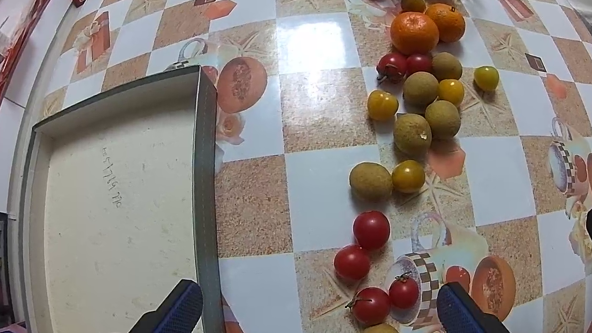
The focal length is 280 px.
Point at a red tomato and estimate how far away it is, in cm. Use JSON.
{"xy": [370, 224], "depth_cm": 16.3}
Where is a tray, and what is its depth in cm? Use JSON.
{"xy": [110, 226], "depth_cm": 18.0}
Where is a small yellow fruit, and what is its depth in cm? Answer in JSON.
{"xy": [451, 90], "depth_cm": 17.6}
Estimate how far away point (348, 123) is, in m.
0.193
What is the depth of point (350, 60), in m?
0.202
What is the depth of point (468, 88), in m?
0.196
